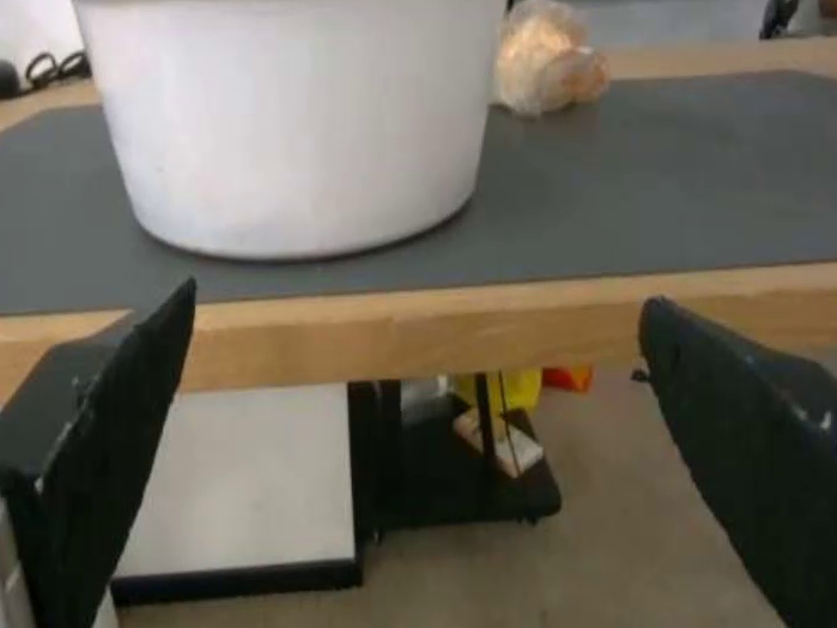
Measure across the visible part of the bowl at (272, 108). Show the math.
Actual span ≈ 19.0 cm
Edges: (104, 116), (490, 99)
Span in pixels = sqrt((490 - 104)^2 + (116 - 99)^2) = 386 px
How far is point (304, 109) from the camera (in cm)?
24.1
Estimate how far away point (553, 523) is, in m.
1.284
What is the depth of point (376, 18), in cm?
23.3
